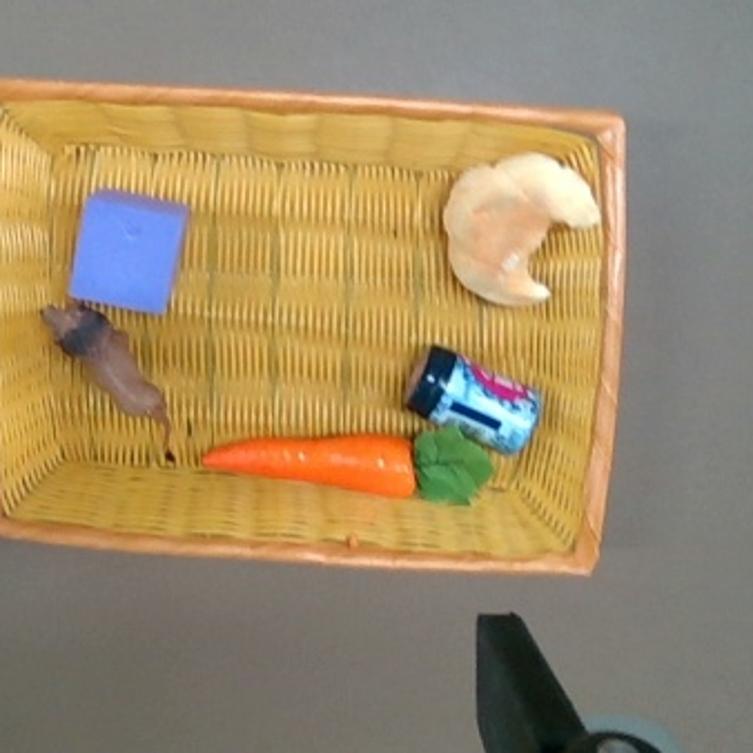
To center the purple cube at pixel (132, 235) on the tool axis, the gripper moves 3 inches left and 3 inches up.
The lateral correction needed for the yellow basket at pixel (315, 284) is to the right.
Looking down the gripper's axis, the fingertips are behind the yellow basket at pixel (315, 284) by 17 inches.
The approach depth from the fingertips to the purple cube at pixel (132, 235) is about 14 inches.
